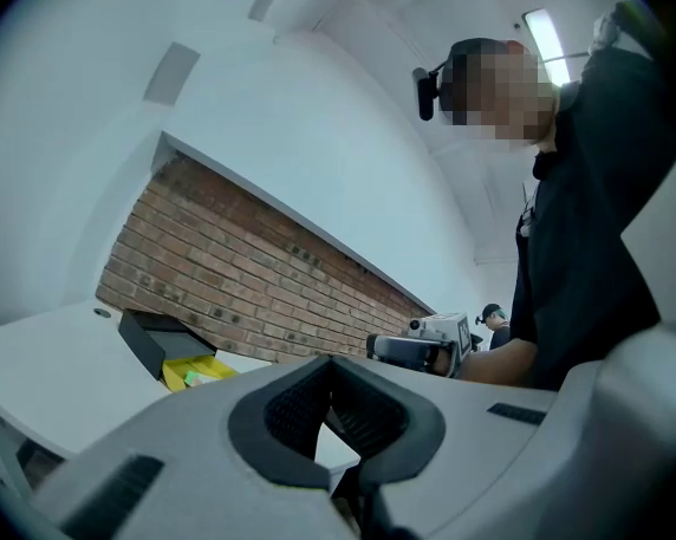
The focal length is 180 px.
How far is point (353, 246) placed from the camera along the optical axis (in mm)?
948

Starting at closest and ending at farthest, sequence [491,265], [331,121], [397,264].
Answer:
[331,121] → [397,264] → [491,265]

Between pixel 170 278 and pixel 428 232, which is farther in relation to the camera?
pixel 428 232

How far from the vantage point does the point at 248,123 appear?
1.931ft

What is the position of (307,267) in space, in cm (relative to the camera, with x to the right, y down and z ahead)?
(-16.0, -1.3, 93.8)

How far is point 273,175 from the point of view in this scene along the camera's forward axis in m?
0.68

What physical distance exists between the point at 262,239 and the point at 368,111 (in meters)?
1.28

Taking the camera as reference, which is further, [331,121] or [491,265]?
[491,265]

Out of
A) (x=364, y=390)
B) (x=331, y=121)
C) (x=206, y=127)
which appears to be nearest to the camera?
(x=364, y=390)

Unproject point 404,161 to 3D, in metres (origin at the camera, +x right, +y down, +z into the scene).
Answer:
(0.590, -0.945, 1.371)

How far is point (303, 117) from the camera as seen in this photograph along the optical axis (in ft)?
2.49

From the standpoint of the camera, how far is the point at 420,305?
156.9cm

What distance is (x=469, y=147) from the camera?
1.52m

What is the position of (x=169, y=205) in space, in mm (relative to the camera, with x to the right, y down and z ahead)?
(-688, -268, 533)

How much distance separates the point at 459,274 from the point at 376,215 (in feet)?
5.90

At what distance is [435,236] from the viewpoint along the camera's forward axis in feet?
5.44

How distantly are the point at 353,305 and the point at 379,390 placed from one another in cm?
109.3

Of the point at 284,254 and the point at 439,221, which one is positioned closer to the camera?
the point at 284,254

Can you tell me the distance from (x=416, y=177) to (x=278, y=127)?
1308 mm

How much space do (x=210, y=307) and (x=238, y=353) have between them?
9.51 inches

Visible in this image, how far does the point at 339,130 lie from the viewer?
3.012 ft

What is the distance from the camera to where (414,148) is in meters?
1.53

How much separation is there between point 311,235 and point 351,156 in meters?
0.55
